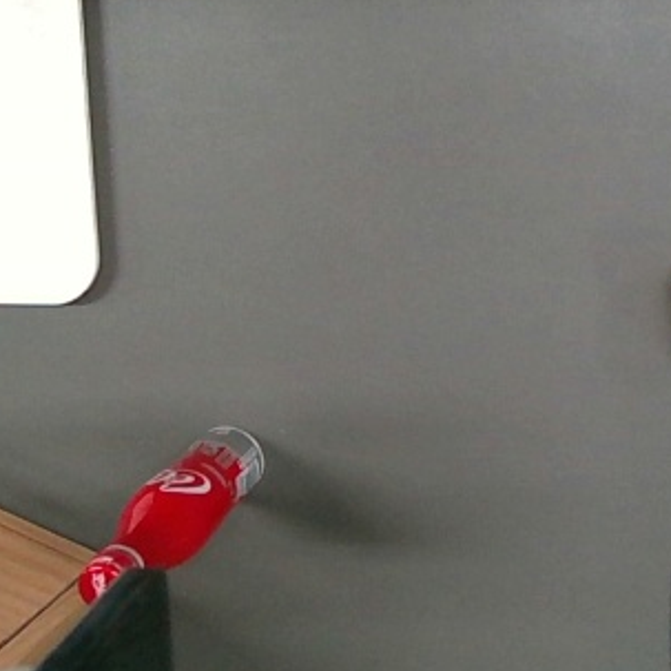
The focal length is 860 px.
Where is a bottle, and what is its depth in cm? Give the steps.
Pixel: (184, 501)
Opposite edges: (140, 491), (198, 549)
Size in the image = √((198 − 140)² + (549 − 491)²) = 82 px
Physical size ≈ 5.0 cm
Distance = focal length × physical size / size in the image = 860 × 5.0 / 82 = 52.4 cm
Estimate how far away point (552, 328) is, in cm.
59.1
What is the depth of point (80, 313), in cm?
61.2
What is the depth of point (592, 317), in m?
0.588
